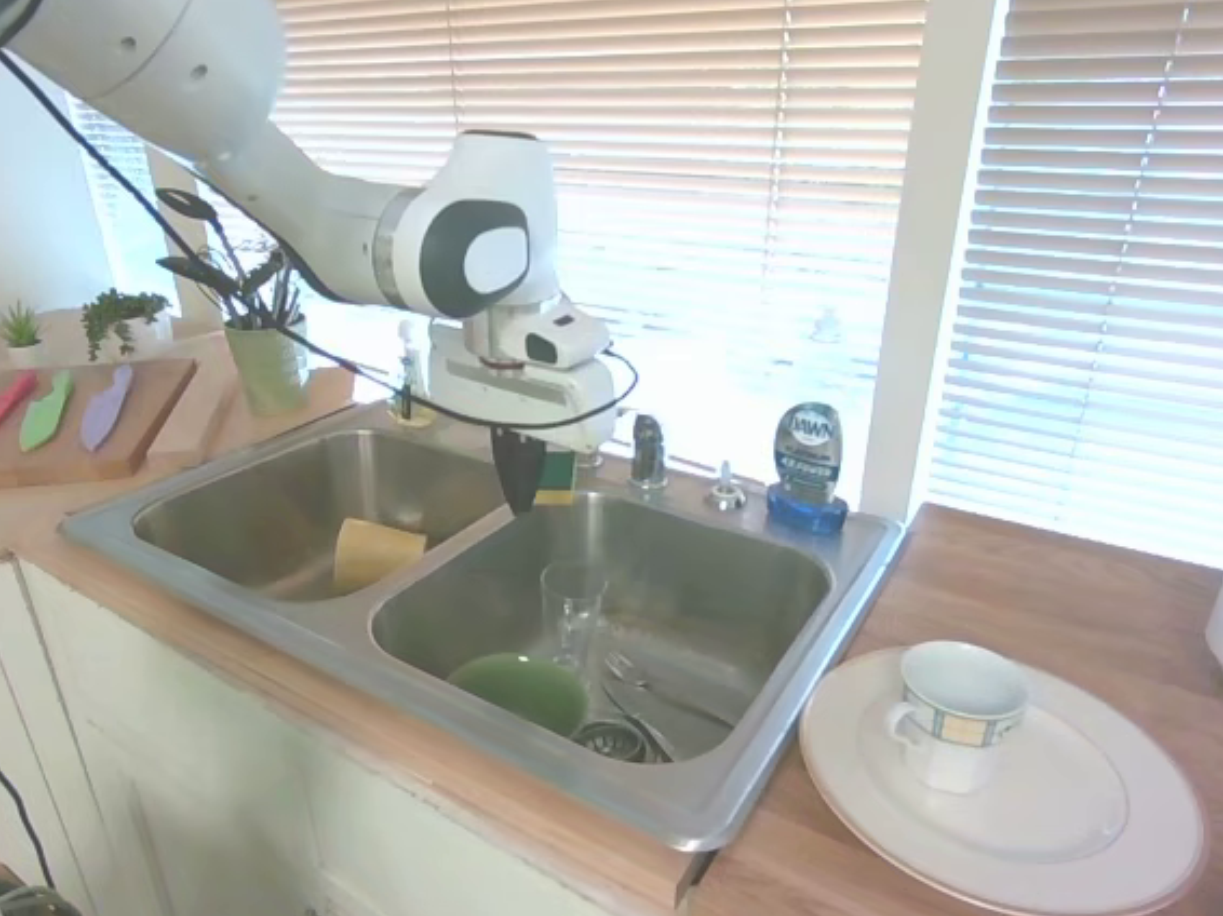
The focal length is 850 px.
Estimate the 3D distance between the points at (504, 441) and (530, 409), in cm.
6.2
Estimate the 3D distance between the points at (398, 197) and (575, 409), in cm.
21.5
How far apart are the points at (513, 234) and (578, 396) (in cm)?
14.1
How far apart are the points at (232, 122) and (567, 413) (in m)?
0.353
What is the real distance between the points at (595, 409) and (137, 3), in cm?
42.5
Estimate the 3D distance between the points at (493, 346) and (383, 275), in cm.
12.5
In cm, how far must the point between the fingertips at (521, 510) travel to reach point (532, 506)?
1.2
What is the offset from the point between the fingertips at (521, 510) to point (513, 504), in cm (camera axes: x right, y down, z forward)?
-0.8, -0.7, -1.1
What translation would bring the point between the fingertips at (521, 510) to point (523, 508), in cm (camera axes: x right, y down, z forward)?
0.3, -0.3, -1.6
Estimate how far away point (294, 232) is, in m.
0.633
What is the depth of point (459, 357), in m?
0.778
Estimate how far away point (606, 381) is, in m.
0.716
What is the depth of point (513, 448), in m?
0.790
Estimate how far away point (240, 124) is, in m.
0.449
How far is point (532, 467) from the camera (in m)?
0.798
